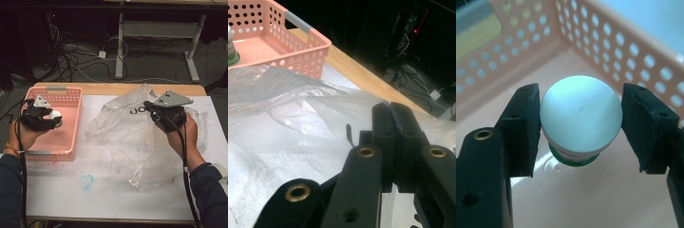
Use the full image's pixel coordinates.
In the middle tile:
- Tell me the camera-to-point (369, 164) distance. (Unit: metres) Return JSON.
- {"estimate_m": 0.06}
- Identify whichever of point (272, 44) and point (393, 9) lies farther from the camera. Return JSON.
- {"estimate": "point (393, 9)"}
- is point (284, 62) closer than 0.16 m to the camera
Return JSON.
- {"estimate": false}
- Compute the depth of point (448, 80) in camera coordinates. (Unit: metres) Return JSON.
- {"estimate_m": 1.61}
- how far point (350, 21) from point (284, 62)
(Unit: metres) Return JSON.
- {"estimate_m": 1.26}
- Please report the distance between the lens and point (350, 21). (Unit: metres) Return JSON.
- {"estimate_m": 1.45}
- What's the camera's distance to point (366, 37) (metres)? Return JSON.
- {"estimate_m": 1.61}
